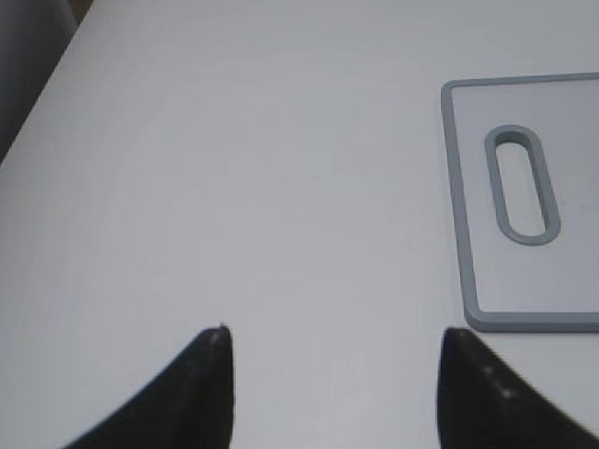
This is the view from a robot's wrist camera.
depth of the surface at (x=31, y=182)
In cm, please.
roughly 49.3cm
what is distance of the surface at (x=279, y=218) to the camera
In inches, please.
roughly 17.0in
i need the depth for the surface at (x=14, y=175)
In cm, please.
roughly 50.1cm
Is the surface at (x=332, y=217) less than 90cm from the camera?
yes
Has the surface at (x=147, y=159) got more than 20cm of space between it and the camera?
yes
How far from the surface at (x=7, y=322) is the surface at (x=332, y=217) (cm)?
roughly 23.2cm
